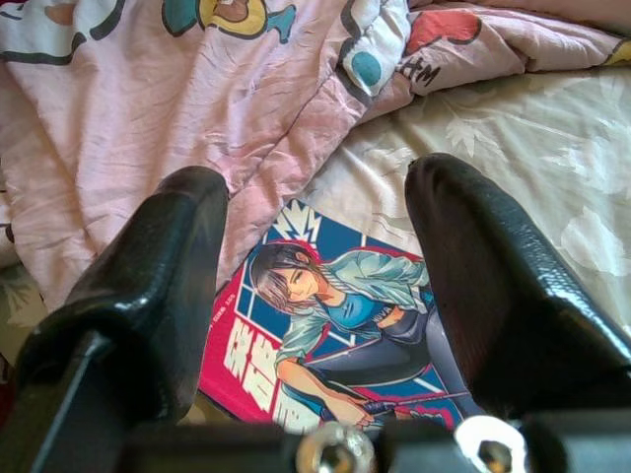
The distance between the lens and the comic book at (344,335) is 253 millimetres.
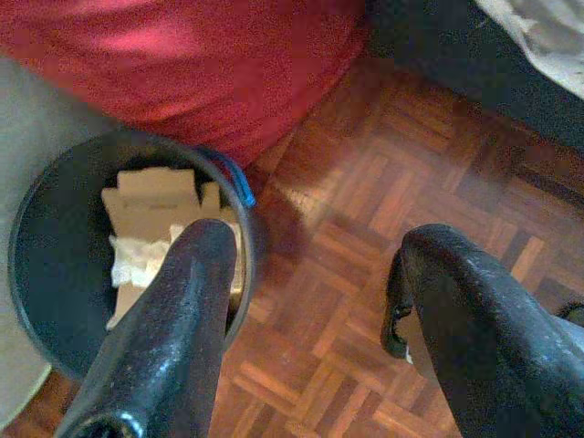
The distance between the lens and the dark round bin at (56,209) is 460 millimetres.
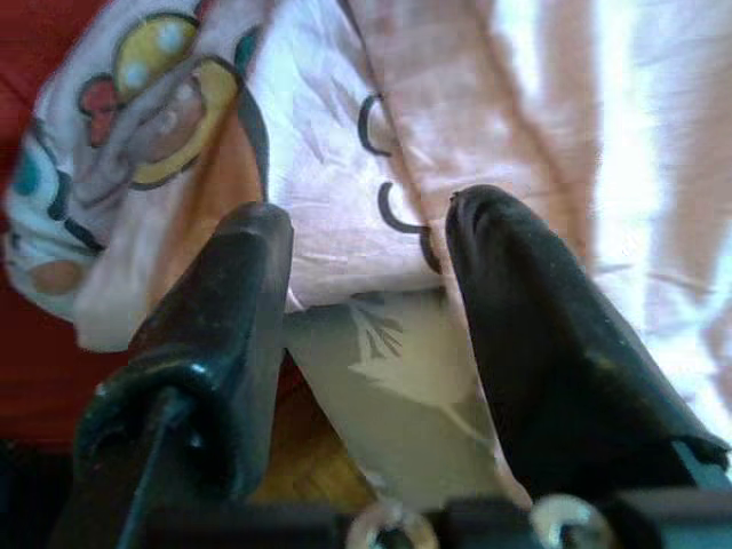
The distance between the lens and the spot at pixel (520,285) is 68 millimetres.
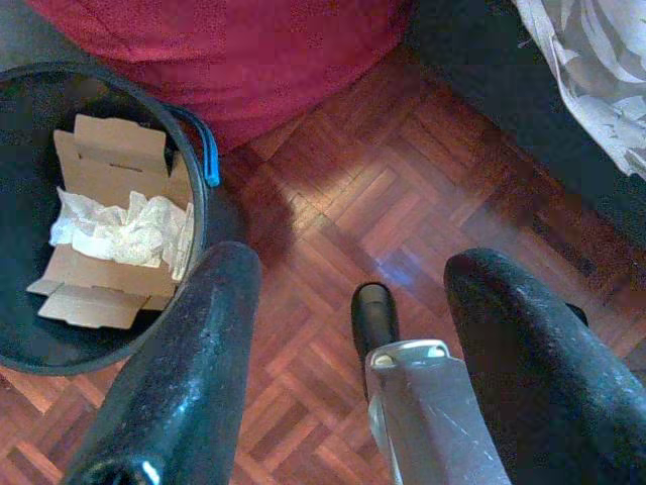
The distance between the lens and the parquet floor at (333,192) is 645 millimetres.
